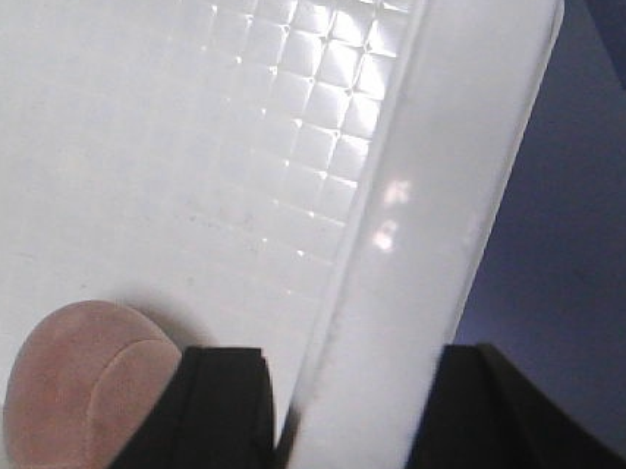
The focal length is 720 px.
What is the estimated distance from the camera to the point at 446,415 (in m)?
0.09

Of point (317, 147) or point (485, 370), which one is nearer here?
point (485, 370)

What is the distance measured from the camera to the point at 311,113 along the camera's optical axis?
12.32 inches

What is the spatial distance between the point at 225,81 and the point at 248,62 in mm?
17

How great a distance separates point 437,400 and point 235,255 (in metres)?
0.25

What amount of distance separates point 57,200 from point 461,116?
0.32 metres

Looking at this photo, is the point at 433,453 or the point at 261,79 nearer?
the point at 433,453

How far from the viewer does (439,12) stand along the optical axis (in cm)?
8.5

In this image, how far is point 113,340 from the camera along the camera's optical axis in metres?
0.29

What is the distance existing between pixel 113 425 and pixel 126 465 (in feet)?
0.65

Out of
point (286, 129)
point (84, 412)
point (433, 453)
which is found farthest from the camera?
point (286, 129)

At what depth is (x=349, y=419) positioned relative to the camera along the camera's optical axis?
0.09 meters

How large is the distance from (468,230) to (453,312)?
0.01 m

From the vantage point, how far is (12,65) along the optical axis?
0.36 metres

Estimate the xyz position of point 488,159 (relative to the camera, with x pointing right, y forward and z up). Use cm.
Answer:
(2.1, 8.5, 0.9)

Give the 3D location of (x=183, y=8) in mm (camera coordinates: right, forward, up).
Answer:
(-58, 326, 102)

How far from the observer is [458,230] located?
0.09 meters

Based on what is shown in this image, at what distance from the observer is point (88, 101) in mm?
358

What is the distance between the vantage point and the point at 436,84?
0.09m

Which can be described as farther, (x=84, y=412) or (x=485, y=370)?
(x=84, y=412)

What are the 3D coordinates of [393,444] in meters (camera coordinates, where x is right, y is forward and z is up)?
(0.010, 0.091, -0.026)

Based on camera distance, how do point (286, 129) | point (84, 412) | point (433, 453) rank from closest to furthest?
point (433, 453) < point (84, 412) < point (286, 129)
